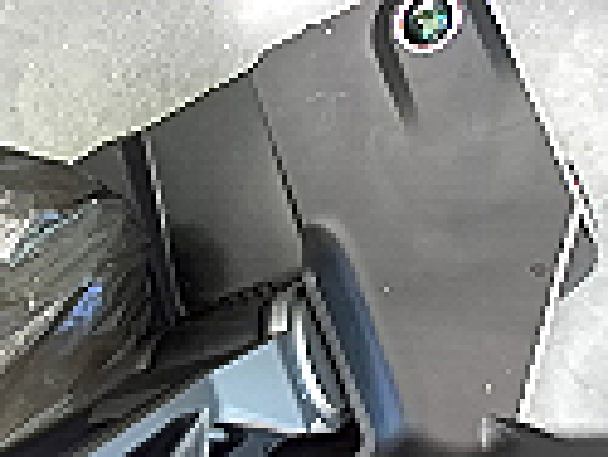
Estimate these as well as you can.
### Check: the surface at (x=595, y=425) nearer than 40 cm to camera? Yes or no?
No

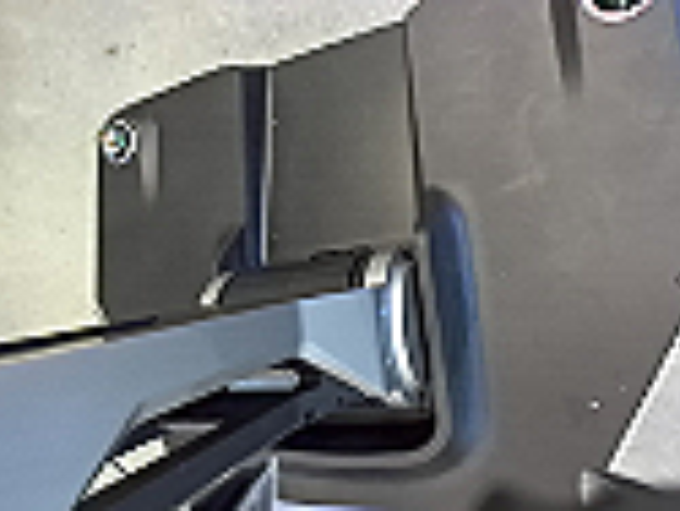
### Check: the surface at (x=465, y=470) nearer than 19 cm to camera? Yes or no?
No

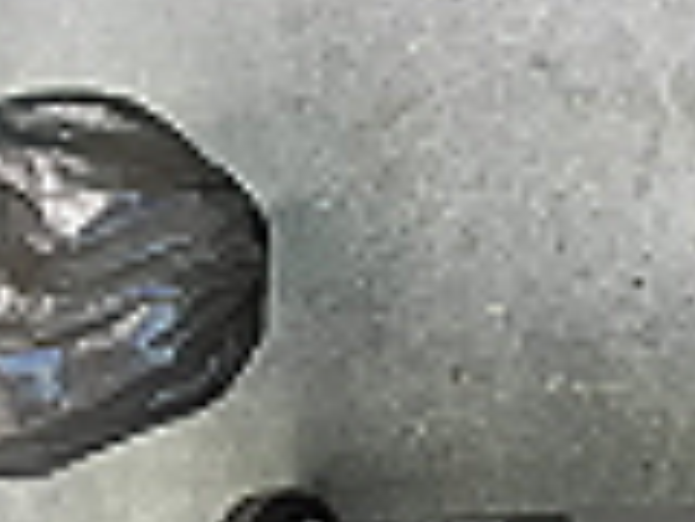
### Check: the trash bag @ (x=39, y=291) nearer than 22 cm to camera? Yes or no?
No

